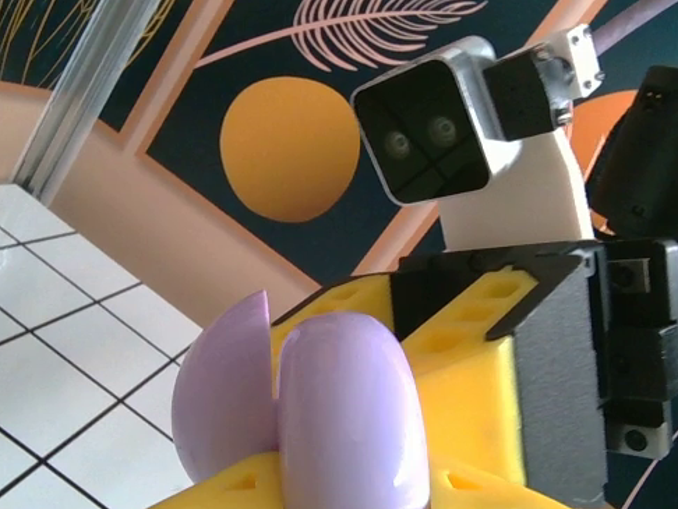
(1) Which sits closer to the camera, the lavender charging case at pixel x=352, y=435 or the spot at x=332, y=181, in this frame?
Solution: The lavender charging case at pixel x=352, y=435.
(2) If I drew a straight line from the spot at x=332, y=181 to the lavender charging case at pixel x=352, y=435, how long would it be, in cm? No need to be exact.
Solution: 63 cm.
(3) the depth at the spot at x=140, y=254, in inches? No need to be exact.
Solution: 29 in.
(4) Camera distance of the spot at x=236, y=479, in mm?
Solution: 77 mm.
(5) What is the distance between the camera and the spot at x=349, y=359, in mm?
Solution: 76 mm.
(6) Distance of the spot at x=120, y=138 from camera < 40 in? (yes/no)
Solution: Yes.
